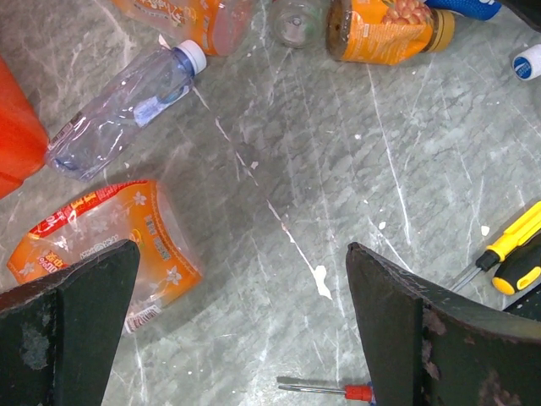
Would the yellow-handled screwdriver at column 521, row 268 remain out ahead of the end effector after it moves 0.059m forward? Yes.
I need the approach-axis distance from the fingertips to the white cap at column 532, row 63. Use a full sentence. Counting only the direction the gripper points, the white cap at column 532, row 63 is ahead of the jaw tips by 0.267m.
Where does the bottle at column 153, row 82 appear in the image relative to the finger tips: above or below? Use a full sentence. In the image, the bottle at column 153, row 82 is above the finger tips.
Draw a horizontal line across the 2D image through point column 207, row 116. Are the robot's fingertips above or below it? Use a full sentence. In the 2D image, the robot's fingertips are below point column 207, row 116.
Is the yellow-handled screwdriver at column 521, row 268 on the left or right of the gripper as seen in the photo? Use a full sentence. Compared with the jaws, the yellow-handled screwdriver at column 521, row 268 is off to the right.
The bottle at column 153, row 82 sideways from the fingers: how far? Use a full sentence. The TCP must translate sideways to align with the bottle at column 153, row 82, by 0.091m to the left.
